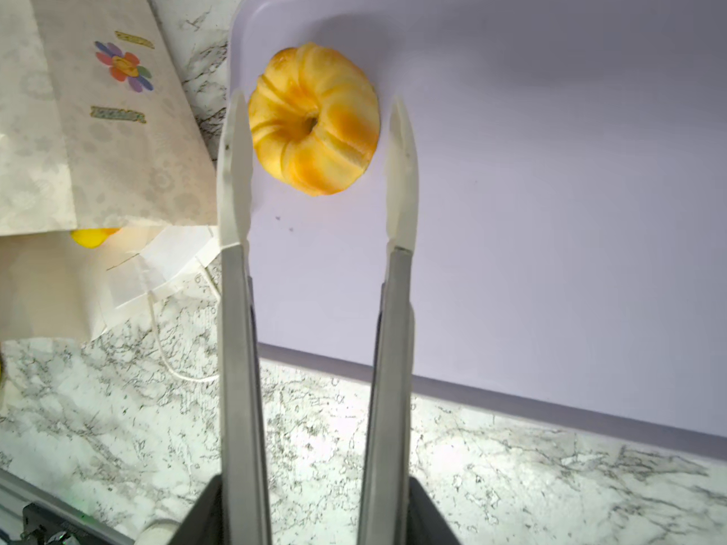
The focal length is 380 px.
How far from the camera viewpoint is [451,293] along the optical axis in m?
0.261

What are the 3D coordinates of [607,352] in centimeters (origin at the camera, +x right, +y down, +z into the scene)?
(13.9, 4.4, 23.7)

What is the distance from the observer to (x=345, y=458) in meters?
0.295

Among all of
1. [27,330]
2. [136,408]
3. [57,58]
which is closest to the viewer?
[57,58]

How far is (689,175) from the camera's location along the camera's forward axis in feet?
0.726

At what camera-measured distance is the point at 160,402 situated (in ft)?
1.165

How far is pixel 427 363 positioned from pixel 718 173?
181mm

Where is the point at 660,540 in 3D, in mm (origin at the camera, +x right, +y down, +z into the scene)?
(170, 146, 237)

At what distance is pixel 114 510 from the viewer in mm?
388

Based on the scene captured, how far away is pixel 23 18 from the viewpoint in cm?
20.4

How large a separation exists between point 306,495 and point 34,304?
280mm

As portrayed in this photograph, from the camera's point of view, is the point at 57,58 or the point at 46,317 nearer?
the point at 57,58

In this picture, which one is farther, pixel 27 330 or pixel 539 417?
pixel 27 330

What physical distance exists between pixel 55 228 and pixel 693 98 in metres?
0.344

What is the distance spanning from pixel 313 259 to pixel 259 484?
0.225 metres

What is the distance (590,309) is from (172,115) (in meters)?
0.307

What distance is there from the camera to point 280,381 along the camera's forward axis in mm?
310

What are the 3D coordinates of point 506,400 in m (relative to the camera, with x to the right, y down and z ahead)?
(0.091, 0.079, 0.257)

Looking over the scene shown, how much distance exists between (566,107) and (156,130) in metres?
0.261

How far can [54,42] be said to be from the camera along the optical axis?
211 millimetres

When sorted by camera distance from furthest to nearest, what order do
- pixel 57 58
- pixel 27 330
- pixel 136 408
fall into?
pixel 136 408 > pixel 27 330 > pixel 57 58

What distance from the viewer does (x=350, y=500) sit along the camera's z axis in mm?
296
